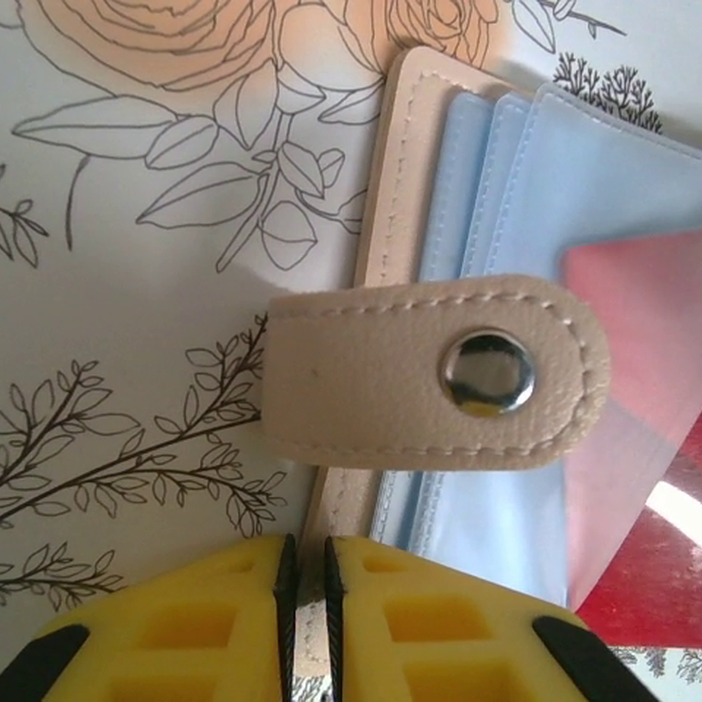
### Would panning the wrist camera slightly right bring the round silver snap stud nearer the image centre?
yes

### If this photo were cut into a left photo and a right photo, which one, left or right, would the round silver snap stud mostly be missing from?
left

